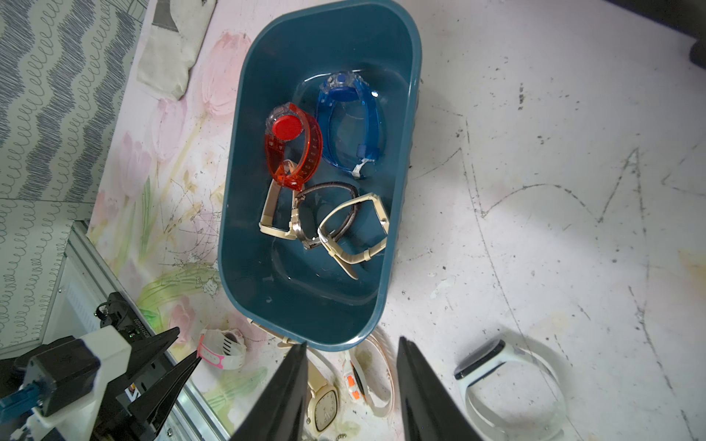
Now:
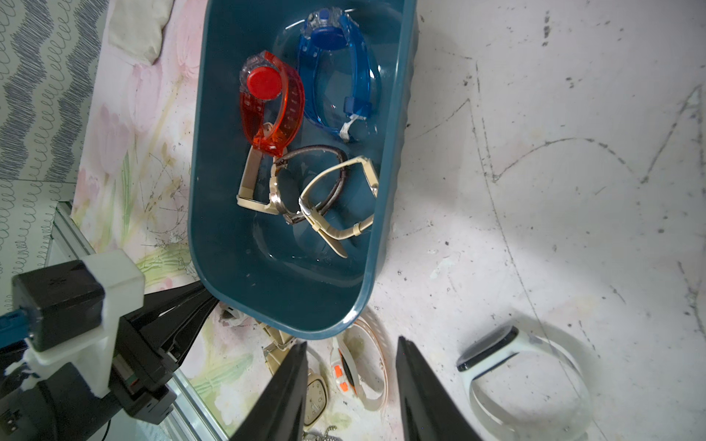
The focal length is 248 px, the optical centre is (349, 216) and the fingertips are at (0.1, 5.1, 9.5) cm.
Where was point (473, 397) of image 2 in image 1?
[468, 402]
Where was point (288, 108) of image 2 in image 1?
[309, 152]
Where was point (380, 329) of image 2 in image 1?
[387, 343]
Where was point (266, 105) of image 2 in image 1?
[286, 144]
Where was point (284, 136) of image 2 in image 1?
[304, 175]
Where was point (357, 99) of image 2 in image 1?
[368, 146]
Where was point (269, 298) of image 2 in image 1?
[290, 315]
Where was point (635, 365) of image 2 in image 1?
[600, 372]
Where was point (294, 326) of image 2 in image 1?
[313, 339]
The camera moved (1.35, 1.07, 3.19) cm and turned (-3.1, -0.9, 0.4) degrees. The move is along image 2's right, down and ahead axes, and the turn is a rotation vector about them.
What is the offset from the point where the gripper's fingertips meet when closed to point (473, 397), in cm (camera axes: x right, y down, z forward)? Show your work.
Match in image 1: (468, 402)
Lens distortion: small
With the camera's turn undone = (468, 402) rotated by (3.1, 0.9, -0.4) degrees = (469, 382)
Disparity in y = 382 - 397 = -15 px
Pixels from centre = 382 - 216 = 166 px
Depth = (focal length * move down - pixels from centre * move ahead) / disparity = (248 * 1.07 - 166 * 3.19) / (-15) = (265.36 - 529.54) / (-15) = -264.18 / (-15) = 17.6 cm
Right of the camera ≈ 8.8 cm
Down from the camera ≈ 12.0 cm
Offset = (right, down, depth) - fingertips = (8.8, 12.0, 17.6) - (0.1, 5.1, 9.5) = (8.7, 6.9, 8.1) cm
Is that point where the fingertips would close? no
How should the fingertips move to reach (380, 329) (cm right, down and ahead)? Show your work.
Match in image 1: (387, 343)
Lens distortion: small, but non-square pixels can throw off triangulation
Depth by eye ≈ 20.4 cm
Right of the camera ≈ 2.6 cm
Down from the camera ≈ 8.7 cm
Offset = (right, down, depth) - fingertips = (2.6, 8.7, 20.4) - (0.1, 5.1, 9.5) = (2.5, 3.6, 10.9) cm
Is that point where the fingertips would close? no
